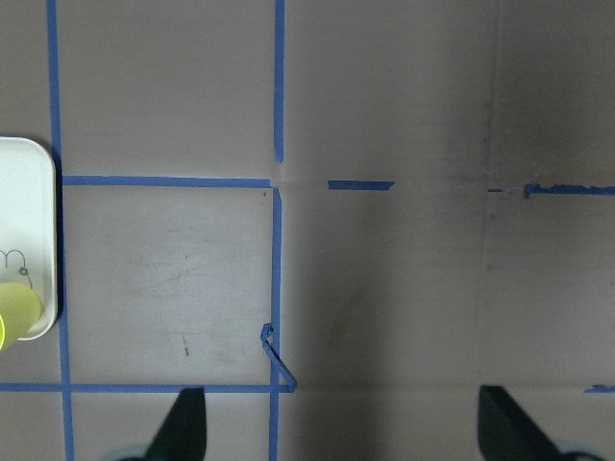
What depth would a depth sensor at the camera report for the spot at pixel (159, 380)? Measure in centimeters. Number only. 51.5
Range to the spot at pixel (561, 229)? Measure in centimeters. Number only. 51.3
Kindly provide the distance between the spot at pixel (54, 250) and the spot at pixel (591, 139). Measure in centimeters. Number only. 61.3
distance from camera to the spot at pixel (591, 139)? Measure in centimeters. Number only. 50.3
